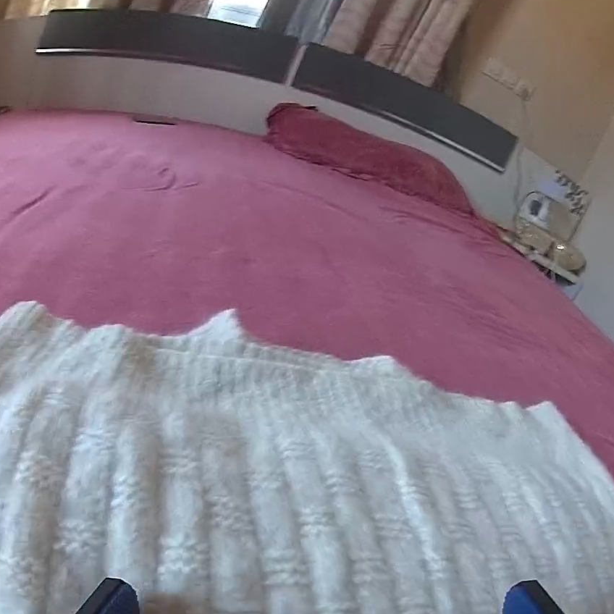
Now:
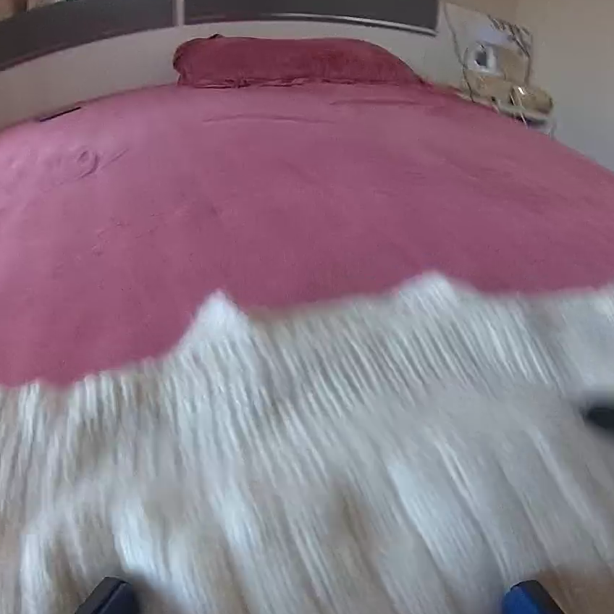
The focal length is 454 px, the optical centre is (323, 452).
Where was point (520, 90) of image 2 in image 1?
[559, 247]
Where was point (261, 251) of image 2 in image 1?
[268, 302]
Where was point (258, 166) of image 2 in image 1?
[295, 239]
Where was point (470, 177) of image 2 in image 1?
[465, 305]
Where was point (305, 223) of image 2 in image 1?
[310, 295]
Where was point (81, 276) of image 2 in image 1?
[130, 266]
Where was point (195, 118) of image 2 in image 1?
[265, 178]
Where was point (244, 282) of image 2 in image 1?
[246, 318]
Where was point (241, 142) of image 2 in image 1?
[292, 214]
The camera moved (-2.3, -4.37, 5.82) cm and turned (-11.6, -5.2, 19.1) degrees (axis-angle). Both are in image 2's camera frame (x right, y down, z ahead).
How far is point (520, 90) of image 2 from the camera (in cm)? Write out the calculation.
Same point in image 1: (559, 247)
Lens distortion: too large to triangulate
Depth by eye ≈ 123.6 cm
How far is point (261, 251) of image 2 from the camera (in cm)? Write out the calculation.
Same point in image 1: (268, 302)
Lens distortion: too large to triangulate
Depth by eye ≈ 26.1 cm
